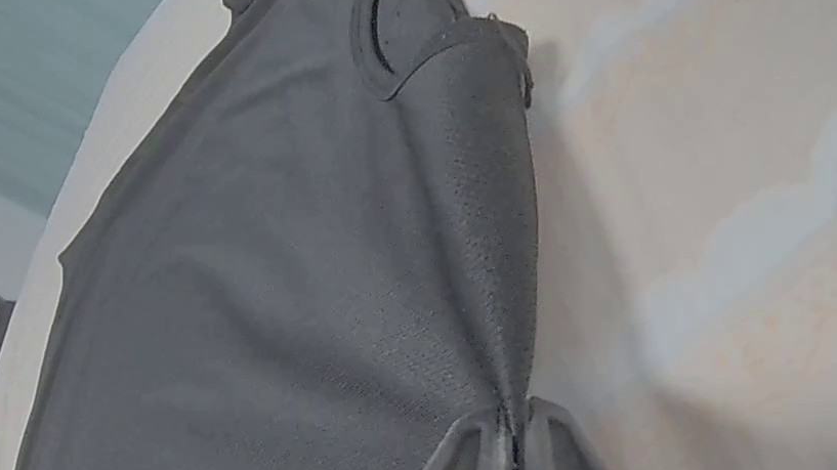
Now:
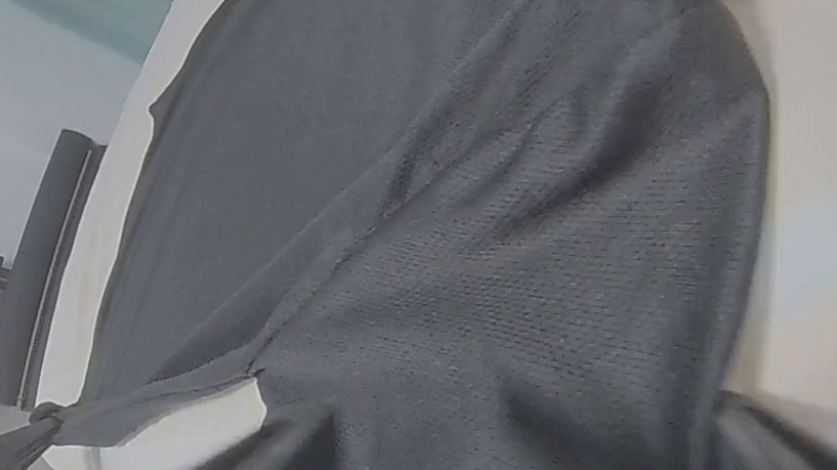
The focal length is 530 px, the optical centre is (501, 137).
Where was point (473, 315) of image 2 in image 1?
[327, 468]
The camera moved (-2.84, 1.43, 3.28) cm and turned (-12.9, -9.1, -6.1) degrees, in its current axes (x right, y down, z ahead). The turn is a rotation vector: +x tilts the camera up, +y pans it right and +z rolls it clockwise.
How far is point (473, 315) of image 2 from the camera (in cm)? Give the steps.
Same point in image 1: (327, 468)
Lens distortion: too large to triangulate
Estimated depth ≈ 12.5 cm
